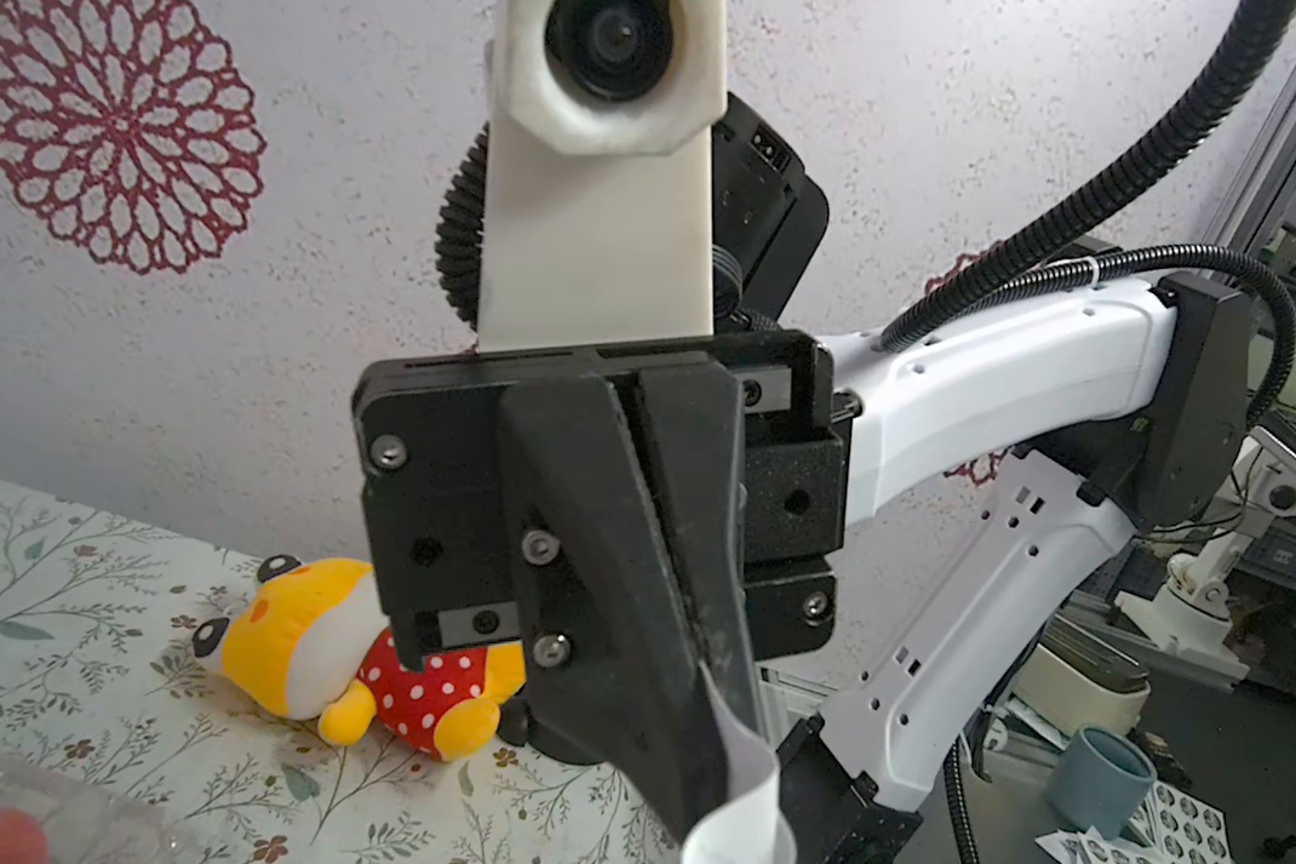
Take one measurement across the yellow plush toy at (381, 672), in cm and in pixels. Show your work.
Physical size ≈ 17.3 cm
Edge pixels: (252, 603), (494, 732)
Size in the image = √((494 - 252)² + (732 - 603)²) = 274 px
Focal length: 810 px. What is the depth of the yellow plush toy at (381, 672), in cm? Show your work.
Depth = focal length · physical size / size in the image = 810 · 17.3 / 274 = 51.1 cm
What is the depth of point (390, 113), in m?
0.610
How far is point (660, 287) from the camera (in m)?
0.160
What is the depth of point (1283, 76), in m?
0.618
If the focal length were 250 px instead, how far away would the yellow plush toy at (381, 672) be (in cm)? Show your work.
Depth = focal length · physical size / size in the image = 250 · 17.3 / 274 = 15.8 cm
